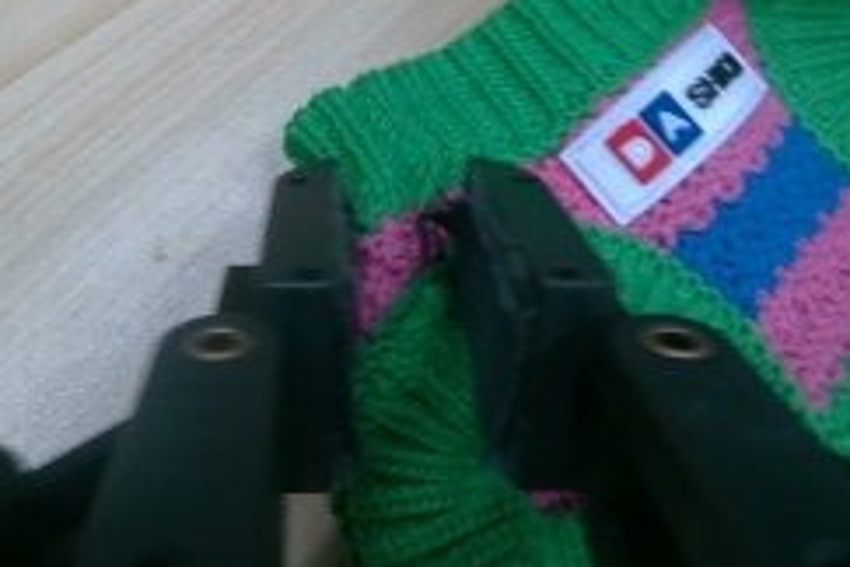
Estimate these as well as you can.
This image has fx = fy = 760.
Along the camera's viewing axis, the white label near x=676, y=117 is 10.9 centimetres out.
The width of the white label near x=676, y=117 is 1.5 centimetres.
